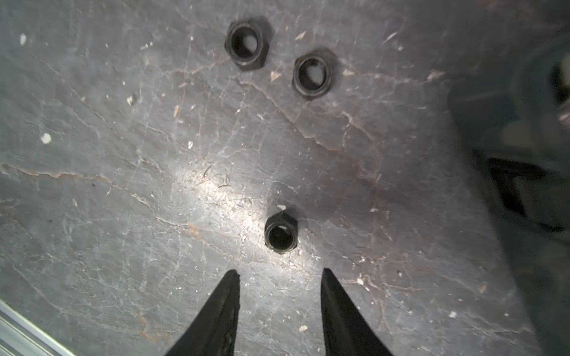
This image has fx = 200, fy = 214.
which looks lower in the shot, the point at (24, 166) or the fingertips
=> the fingertips
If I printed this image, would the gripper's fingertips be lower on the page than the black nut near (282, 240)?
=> yes
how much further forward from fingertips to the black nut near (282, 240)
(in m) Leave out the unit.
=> 0.033
